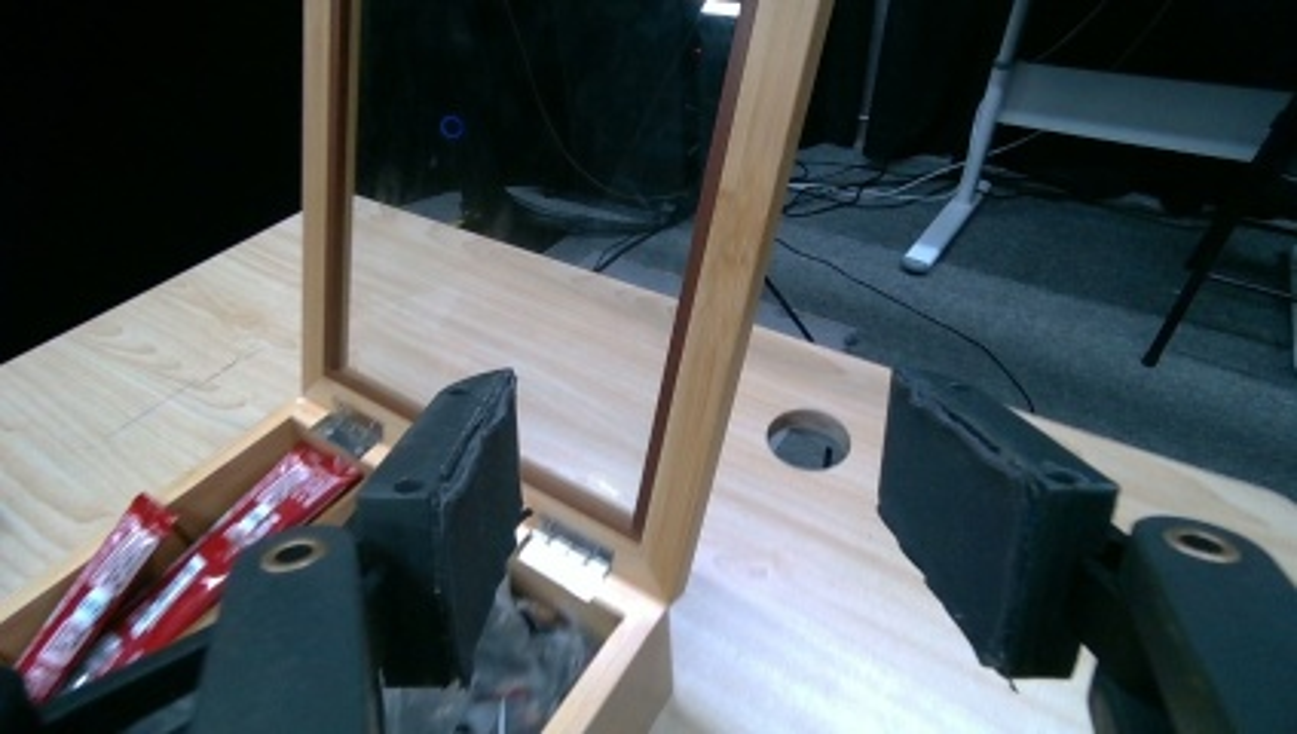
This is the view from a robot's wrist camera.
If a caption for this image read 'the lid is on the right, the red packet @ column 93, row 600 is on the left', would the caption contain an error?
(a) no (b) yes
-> (a)
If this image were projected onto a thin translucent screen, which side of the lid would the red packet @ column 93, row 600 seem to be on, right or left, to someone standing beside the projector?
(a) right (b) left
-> (b)
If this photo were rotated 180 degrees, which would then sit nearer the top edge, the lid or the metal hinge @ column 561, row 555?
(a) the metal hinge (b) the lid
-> (a)
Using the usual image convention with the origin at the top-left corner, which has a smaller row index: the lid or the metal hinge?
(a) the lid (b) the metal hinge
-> (a)
